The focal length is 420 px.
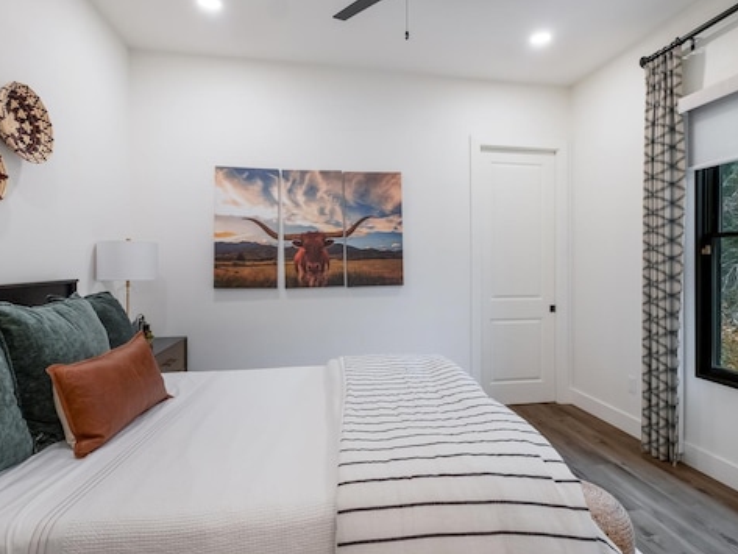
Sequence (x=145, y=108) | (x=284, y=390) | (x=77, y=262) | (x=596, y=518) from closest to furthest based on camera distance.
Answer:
1. (x=596, y=518)
2. (x=284, y=390)
3. (x=77, y=262)
4. (x=145, y=108)

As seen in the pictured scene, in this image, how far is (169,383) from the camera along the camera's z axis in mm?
2257

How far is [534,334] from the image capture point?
378 cm

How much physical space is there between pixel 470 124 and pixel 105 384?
127 inches

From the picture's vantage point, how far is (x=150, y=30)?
2.97m

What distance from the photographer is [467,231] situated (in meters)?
3.64

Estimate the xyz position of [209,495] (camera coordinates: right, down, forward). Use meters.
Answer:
(-0.41, 0.56, 1.14)

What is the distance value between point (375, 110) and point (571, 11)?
1569mm

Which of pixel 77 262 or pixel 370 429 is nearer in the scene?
pixel 370 429

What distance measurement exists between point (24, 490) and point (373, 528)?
0.94m

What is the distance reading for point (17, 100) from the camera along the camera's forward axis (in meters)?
1.98

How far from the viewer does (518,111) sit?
3.67 meters

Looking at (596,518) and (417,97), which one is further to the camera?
(417,97)

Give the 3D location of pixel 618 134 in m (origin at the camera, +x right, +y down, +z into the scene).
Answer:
(1.93, -1.10, 3.13)

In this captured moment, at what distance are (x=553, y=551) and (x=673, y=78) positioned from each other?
2.83m

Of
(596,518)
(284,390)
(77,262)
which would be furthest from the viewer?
(77,262)

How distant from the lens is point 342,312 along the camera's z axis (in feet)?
11.6

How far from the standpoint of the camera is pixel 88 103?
2639 millimetres

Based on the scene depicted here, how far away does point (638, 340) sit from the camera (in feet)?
9.70

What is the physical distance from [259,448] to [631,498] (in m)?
2.06

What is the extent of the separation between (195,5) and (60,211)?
149cm

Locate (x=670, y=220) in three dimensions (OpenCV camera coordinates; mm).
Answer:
(1905, -357, 2564)

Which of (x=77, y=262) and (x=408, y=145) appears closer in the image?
(x=77, y=262)
